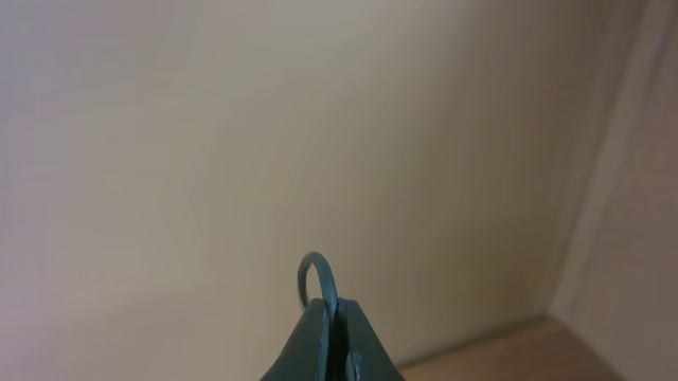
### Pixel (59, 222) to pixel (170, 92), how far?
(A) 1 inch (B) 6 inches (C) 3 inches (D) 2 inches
B

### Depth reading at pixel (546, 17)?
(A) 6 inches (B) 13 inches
B

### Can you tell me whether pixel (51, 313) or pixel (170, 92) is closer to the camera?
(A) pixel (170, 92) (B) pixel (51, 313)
A

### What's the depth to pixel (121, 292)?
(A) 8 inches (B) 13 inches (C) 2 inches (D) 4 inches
B

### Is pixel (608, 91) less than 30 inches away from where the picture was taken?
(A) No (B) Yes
B

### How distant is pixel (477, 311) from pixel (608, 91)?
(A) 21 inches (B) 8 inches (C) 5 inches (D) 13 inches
D

